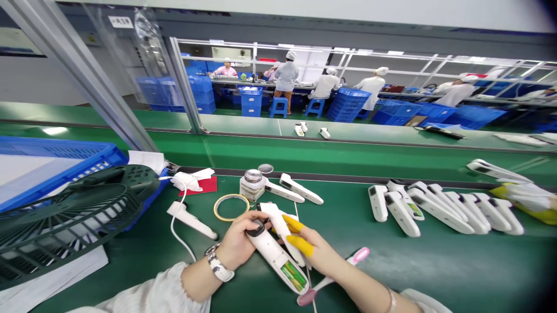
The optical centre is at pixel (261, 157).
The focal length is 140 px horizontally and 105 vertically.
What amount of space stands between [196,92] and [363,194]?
322.9 centimetres

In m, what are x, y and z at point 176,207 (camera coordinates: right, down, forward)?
(-0.197, 0.154, 0.315)

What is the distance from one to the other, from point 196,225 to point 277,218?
17.2 cm

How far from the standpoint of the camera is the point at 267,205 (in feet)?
0.923

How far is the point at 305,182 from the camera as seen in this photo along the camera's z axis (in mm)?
482

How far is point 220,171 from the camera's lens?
0.470 metres

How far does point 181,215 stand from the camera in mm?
303

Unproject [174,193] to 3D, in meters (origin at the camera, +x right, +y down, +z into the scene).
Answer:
(-0.245, 0.133, 0.383)

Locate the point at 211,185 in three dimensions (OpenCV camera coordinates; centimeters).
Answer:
(-15.1, 11.2, 41.3)

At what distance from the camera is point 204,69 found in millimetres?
3620

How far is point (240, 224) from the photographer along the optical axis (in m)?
0.230

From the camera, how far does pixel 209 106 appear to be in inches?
116.56

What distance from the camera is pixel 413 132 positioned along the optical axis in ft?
3.285

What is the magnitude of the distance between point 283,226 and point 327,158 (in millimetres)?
555

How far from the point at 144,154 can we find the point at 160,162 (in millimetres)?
54

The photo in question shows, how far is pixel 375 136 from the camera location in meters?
0.811
